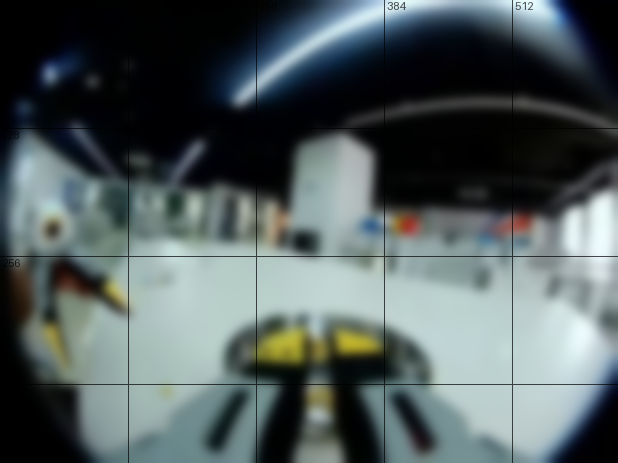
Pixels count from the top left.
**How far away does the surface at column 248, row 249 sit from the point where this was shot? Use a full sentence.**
By my estimate, the surface at column 248, row 249 is 4.7 feet from the camera.

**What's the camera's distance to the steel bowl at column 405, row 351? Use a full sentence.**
The steel bowl at column 405, row 351 is at a depth of 0.6 feet.

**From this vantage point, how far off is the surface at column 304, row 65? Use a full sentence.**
The surface at column 304, row 65 sits 5.8 feet from the camera.

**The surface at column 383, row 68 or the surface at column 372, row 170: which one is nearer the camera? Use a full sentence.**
Looking at the surface at column 383, row 68 and the surface at column 372, row 170, the camera sits closer to the surface at column 383, row 68.

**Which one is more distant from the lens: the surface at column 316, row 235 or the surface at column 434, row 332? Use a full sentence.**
Between the surface at column 316, row 235 and the surface at column 434, row 332, the more distant from the lens is the surface at column 316, row 235.

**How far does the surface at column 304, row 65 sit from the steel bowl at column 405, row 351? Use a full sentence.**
The distance separating the steel bowl at column 405, row 351 and the surface at column 304, row 65 is roughly 8.6 feet.

